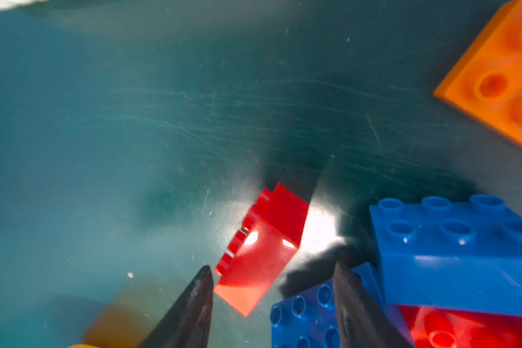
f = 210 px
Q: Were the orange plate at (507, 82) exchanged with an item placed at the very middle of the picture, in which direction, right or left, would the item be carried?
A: right
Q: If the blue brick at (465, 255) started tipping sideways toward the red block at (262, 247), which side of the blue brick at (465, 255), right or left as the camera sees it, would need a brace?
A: left
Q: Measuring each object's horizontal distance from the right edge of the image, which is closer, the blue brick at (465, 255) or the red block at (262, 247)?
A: the blue brick
